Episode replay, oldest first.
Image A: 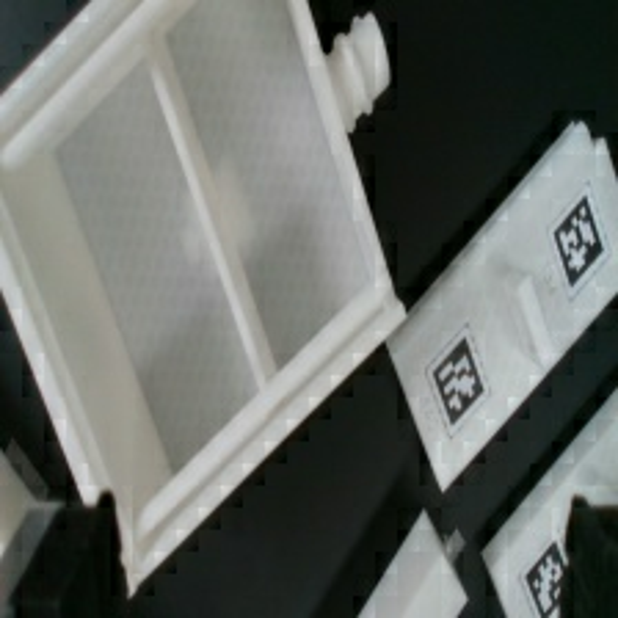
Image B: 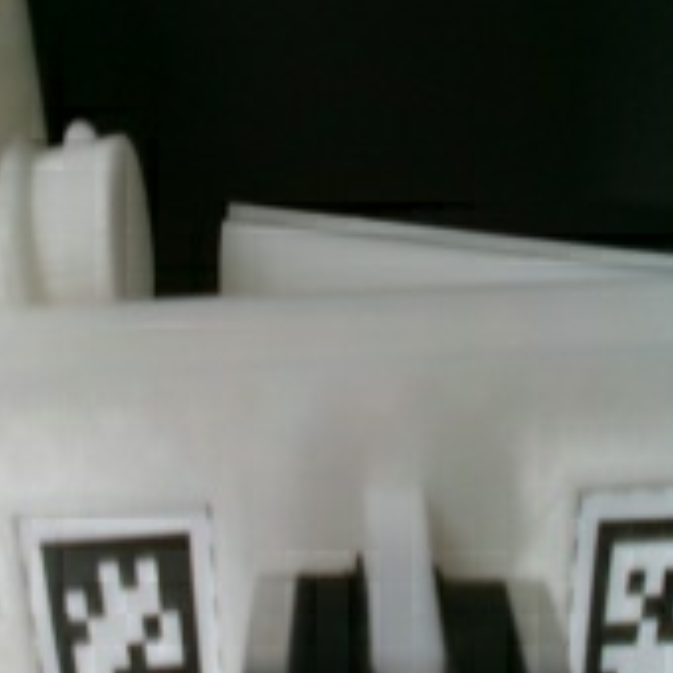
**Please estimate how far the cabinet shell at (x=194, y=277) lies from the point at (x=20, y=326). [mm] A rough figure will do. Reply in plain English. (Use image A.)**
~81 millimeters

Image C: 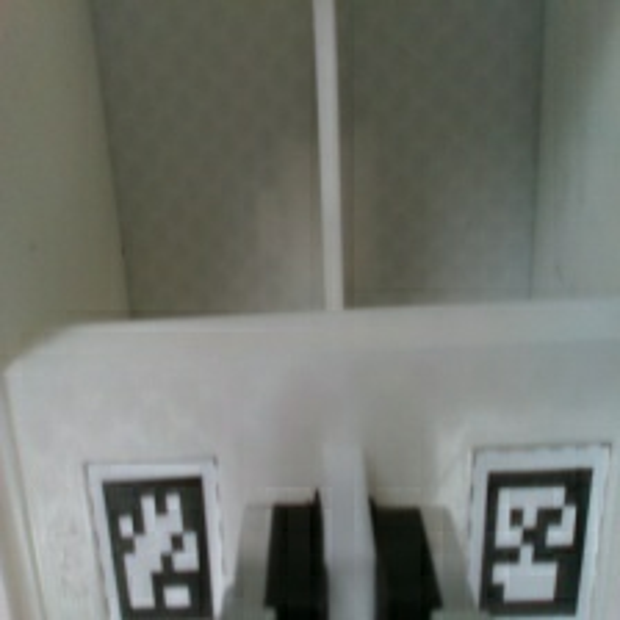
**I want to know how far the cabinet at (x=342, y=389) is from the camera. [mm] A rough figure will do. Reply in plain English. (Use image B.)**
Somewhere near 101 millimeters.

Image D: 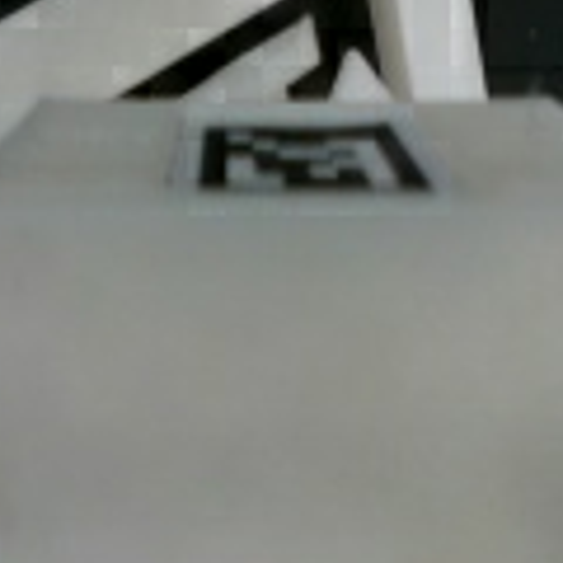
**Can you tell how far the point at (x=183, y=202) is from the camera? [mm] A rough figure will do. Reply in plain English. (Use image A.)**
Approximately 225 millimeters.

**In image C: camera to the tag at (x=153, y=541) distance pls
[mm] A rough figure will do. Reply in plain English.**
Looks like 78 millimeters.

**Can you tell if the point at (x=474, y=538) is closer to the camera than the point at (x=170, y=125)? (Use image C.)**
Yes.

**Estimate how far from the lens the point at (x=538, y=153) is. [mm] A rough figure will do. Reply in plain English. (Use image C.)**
Looks like 125 millimeters.

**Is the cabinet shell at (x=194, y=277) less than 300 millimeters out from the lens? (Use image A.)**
Yes.

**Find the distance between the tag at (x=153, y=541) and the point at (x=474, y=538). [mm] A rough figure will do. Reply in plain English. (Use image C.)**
Best guess: 57 millimeters.

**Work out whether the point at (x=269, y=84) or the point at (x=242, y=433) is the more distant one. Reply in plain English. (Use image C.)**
The point at (x=269, y=84) is farther.

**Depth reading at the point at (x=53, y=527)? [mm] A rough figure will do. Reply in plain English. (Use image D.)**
That's 58 millimeters.

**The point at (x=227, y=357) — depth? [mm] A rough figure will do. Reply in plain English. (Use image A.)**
About 233 millimeters.

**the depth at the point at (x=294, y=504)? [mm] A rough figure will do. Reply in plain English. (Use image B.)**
Close to 106 millimeters.

